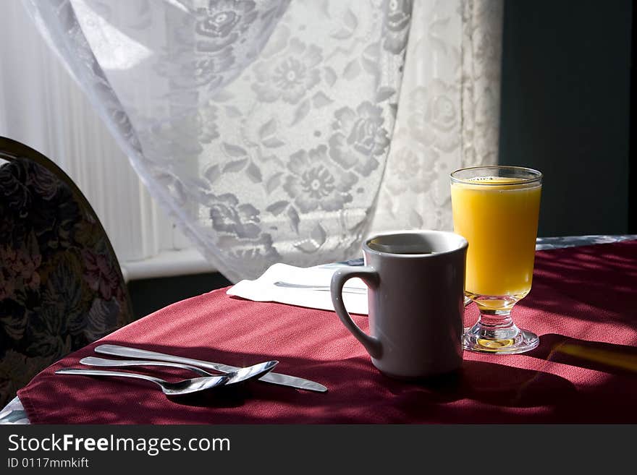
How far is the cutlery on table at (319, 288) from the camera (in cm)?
90.3
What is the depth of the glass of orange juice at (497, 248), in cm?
71.9
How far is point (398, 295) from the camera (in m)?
0.63
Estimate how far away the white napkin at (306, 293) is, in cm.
90.7
